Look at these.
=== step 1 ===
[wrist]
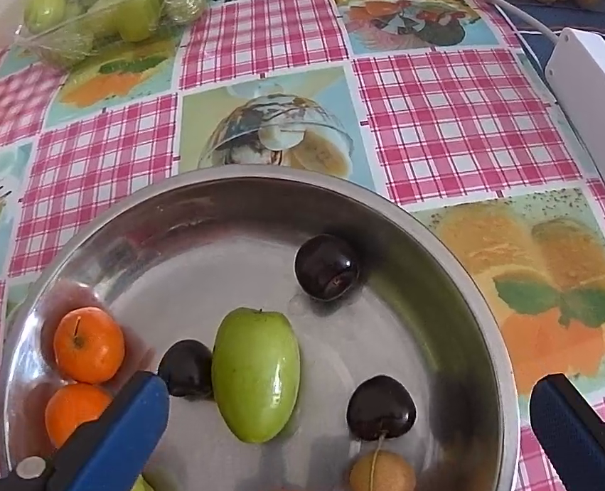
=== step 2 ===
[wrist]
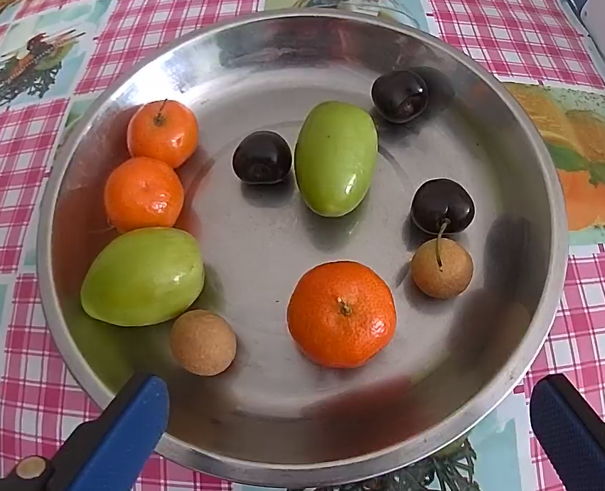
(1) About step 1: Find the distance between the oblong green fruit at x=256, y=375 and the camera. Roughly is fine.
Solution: roughly 6 in
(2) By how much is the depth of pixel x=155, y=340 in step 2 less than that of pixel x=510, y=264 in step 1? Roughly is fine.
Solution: 1 in
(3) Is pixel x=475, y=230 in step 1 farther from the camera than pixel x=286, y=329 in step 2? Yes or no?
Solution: yes
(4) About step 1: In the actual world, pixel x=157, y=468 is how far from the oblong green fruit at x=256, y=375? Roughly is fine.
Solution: roughly 3 in
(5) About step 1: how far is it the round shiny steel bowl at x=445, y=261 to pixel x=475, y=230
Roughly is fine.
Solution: roughly 2 in
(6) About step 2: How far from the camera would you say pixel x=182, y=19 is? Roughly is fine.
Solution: roughly 11 in
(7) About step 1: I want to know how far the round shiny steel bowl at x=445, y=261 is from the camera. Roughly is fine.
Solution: roughly 7 in
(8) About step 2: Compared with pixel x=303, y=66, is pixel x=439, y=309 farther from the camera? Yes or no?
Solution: no
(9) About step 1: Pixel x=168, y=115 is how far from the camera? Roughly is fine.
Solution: roughly 11 in
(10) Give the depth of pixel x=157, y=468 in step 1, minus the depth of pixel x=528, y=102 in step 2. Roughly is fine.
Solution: -2 in
